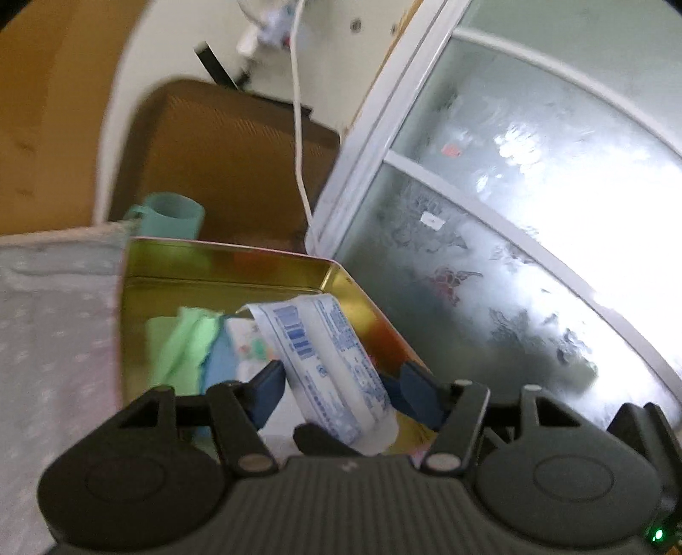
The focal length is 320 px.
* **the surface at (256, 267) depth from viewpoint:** 40.5 cm.
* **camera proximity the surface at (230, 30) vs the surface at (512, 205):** The surface at (230, 30).
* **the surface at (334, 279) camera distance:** 47.1 cm.
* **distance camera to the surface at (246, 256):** 38.6 cm.
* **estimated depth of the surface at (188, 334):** 28.9 cm.
